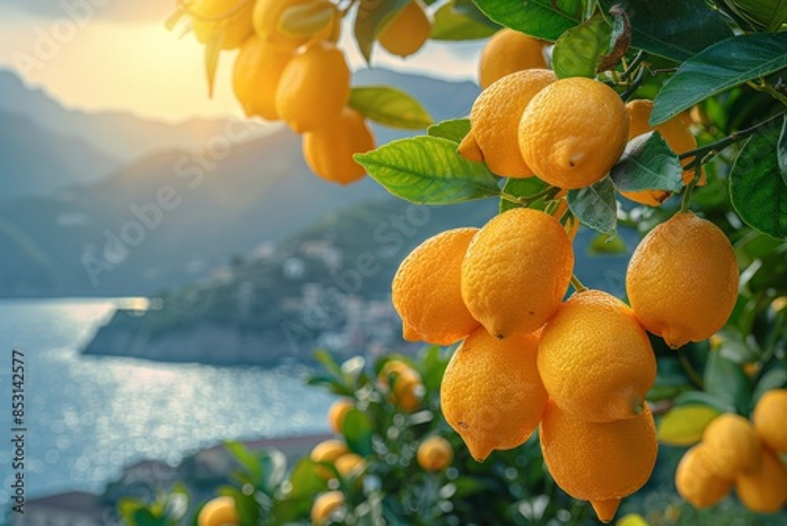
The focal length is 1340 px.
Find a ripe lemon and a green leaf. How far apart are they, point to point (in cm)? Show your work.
Ripe lemon: pixel (683, 279), depth ≈ 76.3 cm
Green leaf: pixel (428, 172), depth ≈ 84.4 cm
Offset in the image plane ≈ 15.8 cm
Depth offset = 84.4 - 76.3 = 8.1 cm
Distance = √(offset in the image plane² + depth offset²) = √(15.8² + 8.1²) = 17.8 cm
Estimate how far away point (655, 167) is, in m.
0.735
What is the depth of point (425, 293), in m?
0.815
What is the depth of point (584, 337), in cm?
75.8
